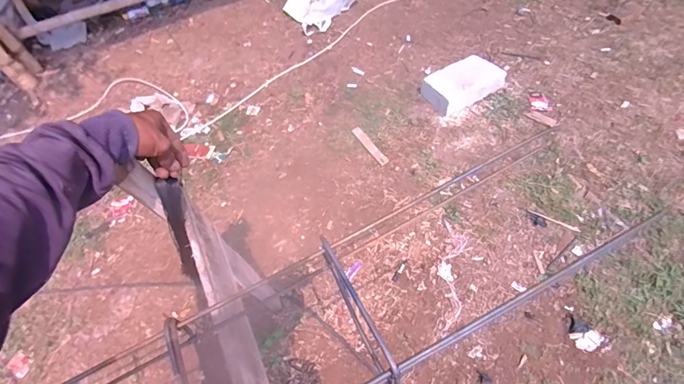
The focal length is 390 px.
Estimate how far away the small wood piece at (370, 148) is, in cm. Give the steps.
Endpoints: (354, 128), (386, 164)
Actual size ~ 21.9 cm
Size in the image = sqrt((386 - 354)**2 + (164 - 128)**2) = 48 px
Depth = focal length * actual size / size in the image = 390 * 21.9 / 48 = 177.9 cm
